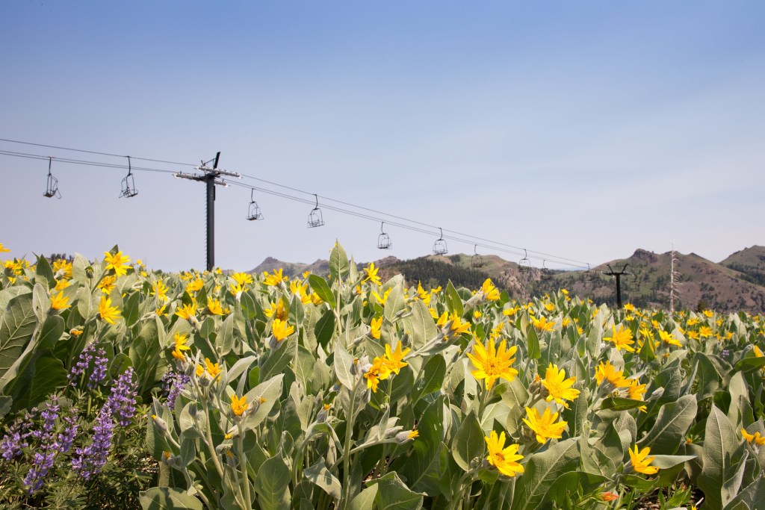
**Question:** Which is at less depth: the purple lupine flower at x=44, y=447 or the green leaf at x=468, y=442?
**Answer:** The green leaf

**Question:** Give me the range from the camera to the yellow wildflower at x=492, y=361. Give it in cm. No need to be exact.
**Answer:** Around 81 centimeters

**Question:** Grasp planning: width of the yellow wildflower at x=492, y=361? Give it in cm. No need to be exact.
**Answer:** Around 7 centimeters

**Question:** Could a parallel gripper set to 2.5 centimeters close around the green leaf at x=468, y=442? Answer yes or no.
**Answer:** No

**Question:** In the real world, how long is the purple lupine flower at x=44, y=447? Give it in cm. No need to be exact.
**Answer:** Around 18 centimeters

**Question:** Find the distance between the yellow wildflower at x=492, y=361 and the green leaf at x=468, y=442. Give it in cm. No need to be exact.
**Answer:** Around 11 centimeters

